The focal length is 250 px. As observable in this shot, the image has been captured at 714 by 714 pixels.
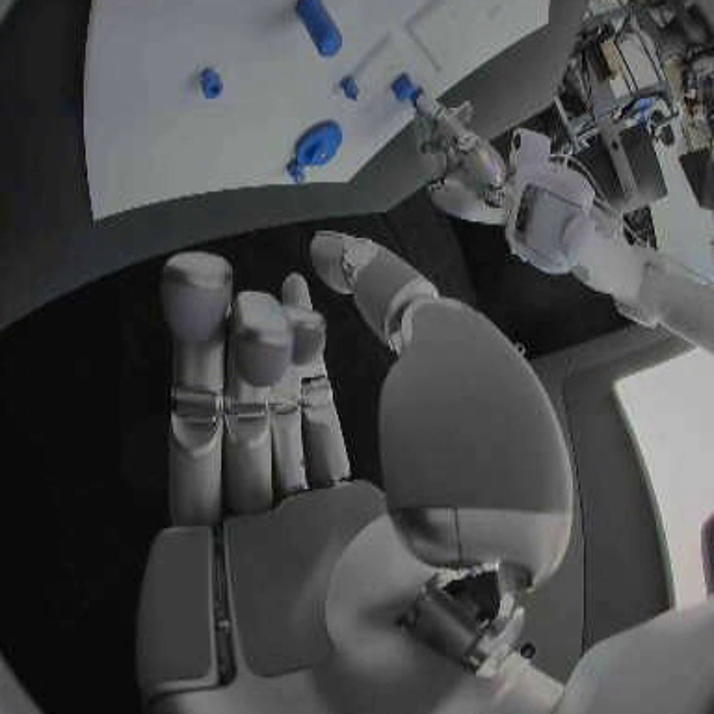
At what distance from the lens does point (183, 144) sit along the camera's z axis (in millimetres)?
142

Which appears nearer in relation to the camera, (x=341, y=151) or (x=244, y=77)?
(x=244, y=77)

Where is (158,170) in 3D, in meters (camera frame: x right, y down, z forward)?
(-0.167, -0.124, 0.146)

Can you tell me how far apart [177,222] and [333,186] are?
0.271 meters

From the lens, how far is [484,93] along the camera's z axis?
0.297 metres

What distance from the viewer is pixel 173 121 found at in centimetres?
11.7

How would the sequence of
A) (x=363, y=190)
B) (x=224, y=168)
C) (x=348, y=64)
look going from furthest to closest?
(x=363, y=190) → (x=224, y=168) → (x=348, y=64)

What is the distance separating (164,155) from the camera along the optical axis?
137mm

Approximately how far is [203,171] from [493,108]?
52.6 centimetres

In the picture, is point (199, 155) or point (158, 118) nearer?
point (158, 118)

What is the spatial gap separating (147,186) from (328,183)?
11.51 inches

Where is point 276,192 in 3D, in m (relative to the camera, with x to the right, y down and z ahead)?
(-0.115, -0.188, 0.315)

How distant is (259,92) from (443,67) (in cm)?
21.5

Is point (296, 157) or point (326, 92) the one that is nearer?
point (326, 92)

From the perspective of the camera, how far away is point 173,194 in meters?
0.185

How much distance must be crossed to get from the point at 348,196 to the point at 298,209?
0.433 feet

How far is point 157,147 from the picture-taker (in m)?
0.126

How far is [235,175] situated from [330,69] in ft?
0.443

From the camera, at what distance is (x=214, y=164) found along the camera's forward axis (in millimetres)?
188

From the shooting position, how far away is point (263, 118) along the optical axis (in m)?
0.172

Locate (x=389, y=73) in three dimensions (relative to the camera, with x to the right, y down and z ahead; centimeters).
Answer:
(3.5, -22.7, 18.6)

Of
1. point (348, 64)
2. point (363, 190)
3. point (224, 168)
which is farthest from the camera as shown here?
point (363, 190)

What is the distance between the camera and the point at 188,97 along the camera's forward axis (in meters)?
0.109
